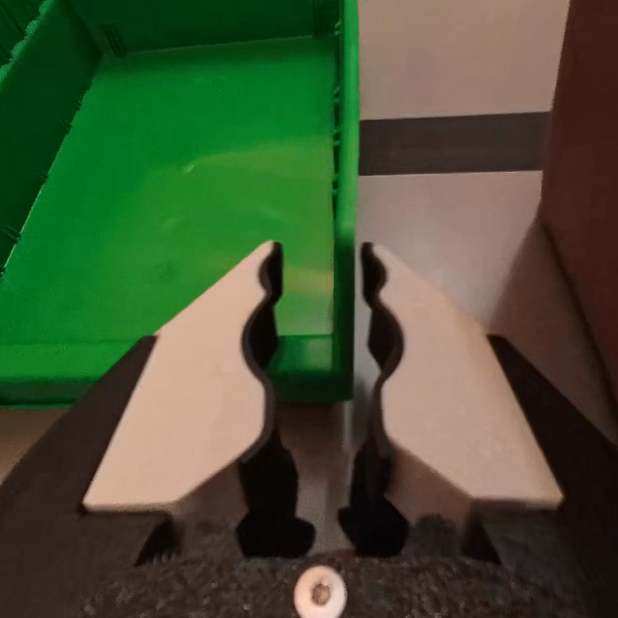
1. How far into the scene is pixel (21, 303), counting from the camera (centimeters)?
23.5 centimeters
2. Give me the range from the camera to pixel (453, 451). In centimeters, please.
7.0 centimeters
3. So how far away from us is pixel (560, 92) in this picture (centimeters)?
14.8 centimeters
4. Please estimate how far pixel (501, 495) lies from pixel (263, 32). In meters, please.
0.347 meters
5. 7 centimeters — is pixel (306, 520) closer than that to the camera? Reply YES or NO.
NO
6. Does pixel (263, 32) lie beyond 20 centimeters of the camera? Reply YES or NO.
YES
